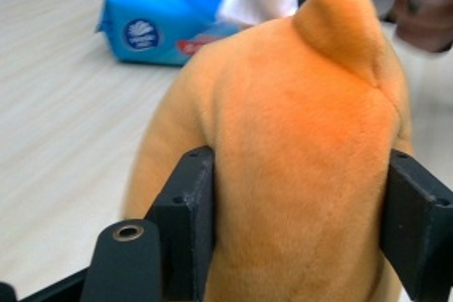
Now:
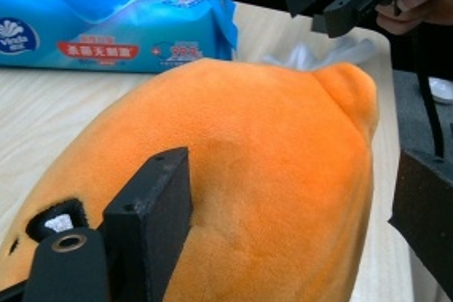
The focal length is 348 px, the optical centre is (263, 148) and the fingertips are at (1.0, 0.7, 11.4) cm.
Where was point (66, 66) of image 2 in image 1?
[180, 62]
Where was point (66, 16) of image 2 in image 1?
[188, 18]
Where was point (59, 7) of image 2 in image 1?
[184, 10]
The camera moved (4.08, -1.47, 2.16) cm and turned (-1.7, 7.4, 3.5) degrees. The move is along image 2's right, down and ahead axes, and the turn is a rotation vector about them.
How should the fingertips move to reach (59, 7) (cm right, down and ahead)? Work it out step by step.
Same point in image 1: (184, 10)
Lens distortion: small
With the camera's turn undone = (184, 10) rotated by (1.7, -7.4, -3.5) degrees = (124, -1)
Shift in x = 124 - 59 = 65 px
Pixels from centre = 124 - 263 = -139 px
Depth = (focal length * move right - pixels from centre * move ahead) / shift = (348 * 4.08 - (-139) * 2.16) / 65 = (1419.84 - (-300.24)) / 65 = 1720.08 / 65 = 26.5 cm
Right of the camera: about -15.7 cm
Down from the camera: about -10.9 cm
From the fingertips = (right, down, depth) - fingertips = (-15.7, -10.9, 26.5) - (1.0, 0.7, 11.4) = (-16.7, -11.6, 15.1) cm
Is that point where the fingertips would close? no
